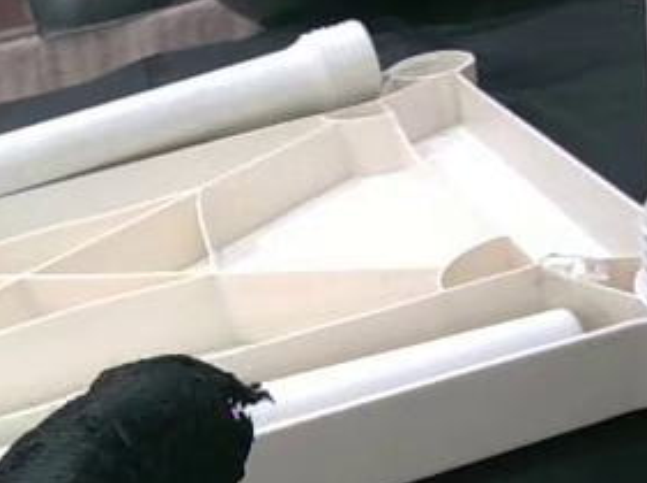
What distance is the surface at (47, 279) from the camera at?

35 centimetres

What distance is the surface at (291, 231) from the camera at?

41 centimetres

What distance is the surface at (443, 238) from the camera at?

37 centimetres

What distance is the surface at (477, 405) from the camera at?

24 centimetres

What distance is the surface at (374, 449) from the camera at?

24 centimetres

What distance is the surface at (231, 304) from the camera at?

32 centimetres

